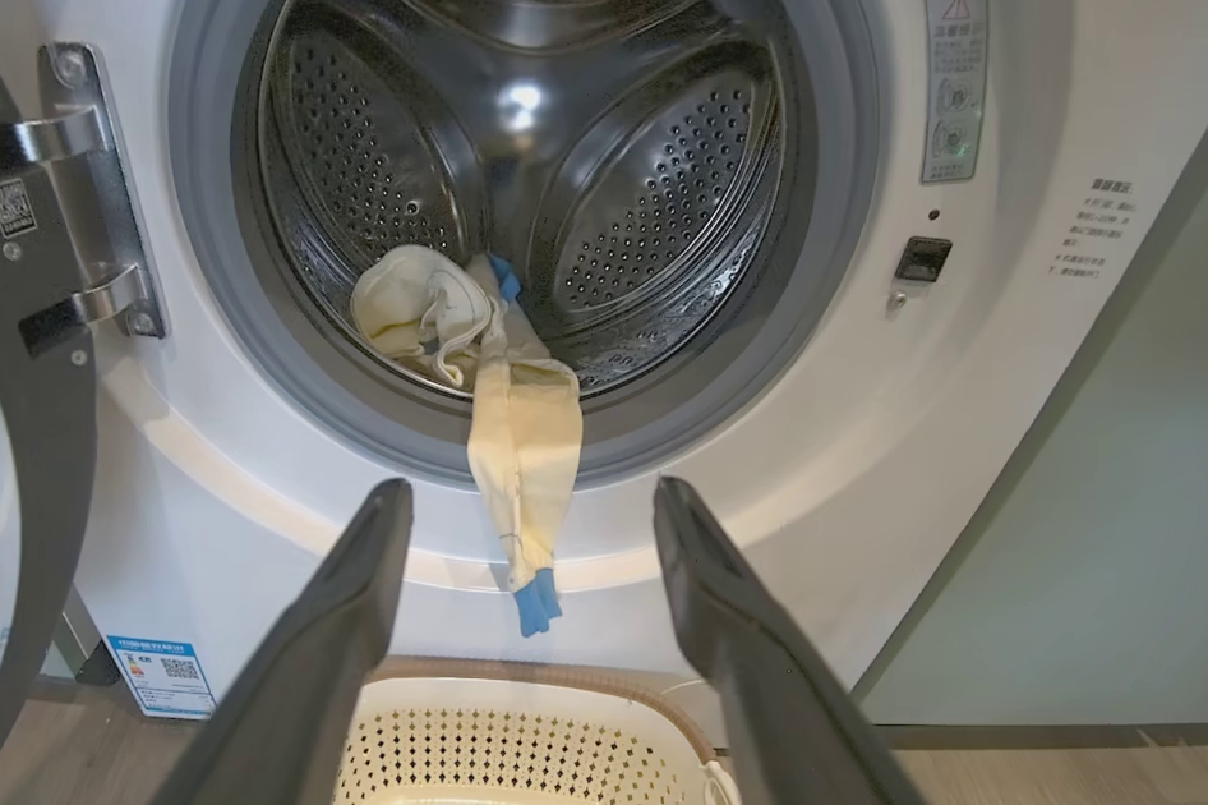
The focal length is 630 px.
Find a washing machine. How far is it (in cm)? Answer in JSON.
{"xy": [807, 166], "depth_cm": 29.6}
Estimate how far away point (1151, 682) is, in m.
0.506
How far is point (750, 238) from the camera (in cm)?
35.6
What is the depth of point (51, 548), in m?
0.304
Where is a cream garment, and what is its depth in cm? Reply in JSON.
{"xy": [529, 413], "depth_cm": 42.5}
